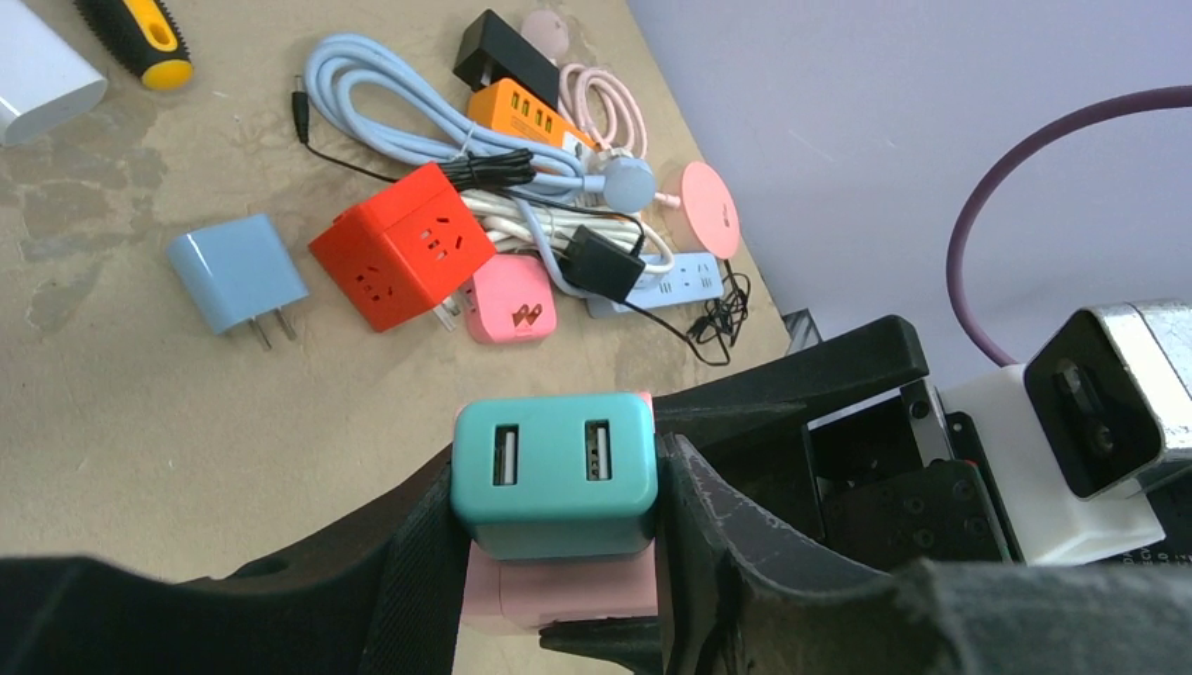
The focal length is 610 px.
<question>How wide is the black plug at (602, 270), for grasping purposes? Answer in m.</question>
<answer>0.035 m.</answer>
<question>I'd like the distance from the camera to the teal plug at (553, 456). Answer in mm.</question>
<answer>116 mm.</answer>
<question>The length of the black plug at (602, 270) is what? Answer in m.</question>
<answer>0.053 m.</answer>
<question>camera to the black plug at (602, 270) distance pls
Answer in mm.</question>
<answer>411 mm.</answer>
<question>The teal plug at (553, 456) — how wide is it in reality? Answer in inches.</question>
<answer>1.5 in.</answer>
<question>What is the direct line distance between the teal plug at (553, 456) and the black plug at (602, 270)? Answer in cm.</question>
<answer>30.3 cm.</answer>
